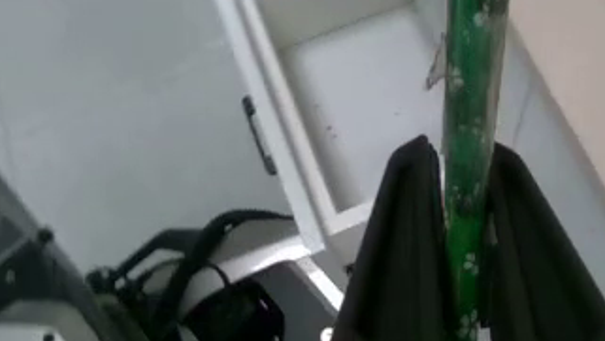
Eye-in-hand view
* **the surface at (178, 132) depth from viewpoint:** 1.27 metres.
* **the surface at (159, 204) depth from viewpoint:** 1.23 metres.
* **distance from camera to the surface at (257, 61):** 0.66 metres.
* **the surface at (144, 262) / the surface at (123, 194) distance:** 0.28 metres.
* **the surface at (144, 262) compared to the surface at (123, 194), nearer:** The surface at (144, 262).
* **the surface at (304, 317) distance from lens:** 0.85 metres.
